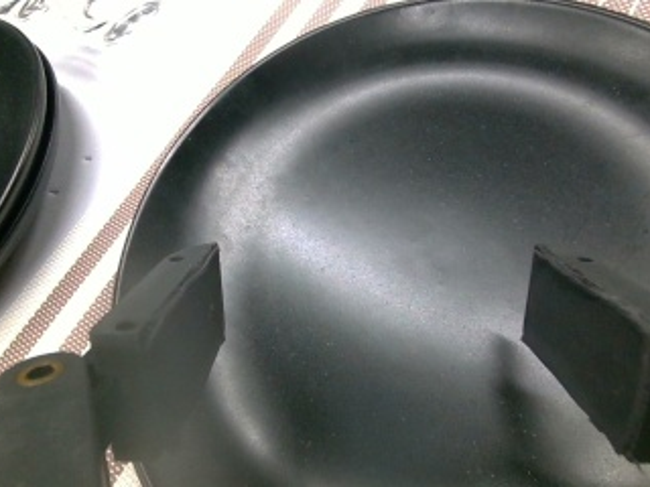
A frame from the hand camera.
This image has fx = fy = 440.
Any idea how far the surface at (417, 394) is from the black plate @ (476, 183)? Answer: About 7.5 centimeters.
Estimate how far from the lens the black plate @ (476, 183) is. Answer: About 15.5 centimeters.
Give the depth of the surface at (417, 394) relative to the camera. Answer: About 13.1 centimeters.
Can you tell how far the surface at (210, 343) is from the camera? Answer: About 9.4 centimeters.
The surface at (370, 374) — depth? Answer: About 13.7 centimeters.
